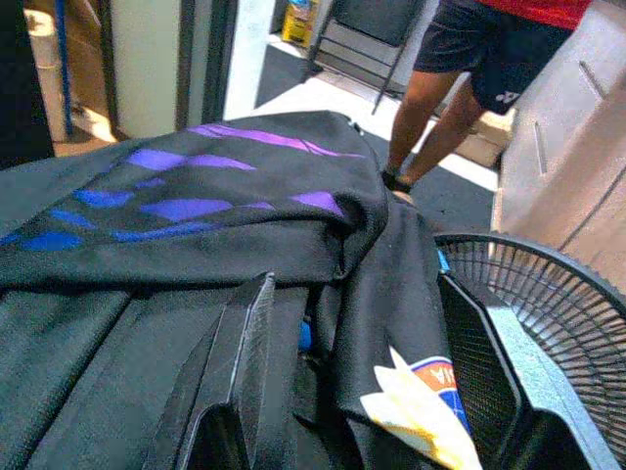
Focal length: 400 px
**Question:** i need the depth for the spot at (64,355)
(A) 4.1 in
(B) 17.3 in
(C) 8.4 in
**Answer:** A

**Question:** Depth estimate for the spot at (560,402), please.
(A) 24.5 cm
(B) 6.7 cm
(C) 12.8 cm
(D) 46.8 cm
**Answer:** B

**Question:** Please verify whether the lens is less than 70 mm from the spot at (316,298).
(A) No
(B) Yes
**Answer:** A

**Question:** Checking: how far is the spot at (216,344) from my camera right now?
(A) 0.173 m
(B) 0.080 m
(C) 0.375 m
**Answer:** B

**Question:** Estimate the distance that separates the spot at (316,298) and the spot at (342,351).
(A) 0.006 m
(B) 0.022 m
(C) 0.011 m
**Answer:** B

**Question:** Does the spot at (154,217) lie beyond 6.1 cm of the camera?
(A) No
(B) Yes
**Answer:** B

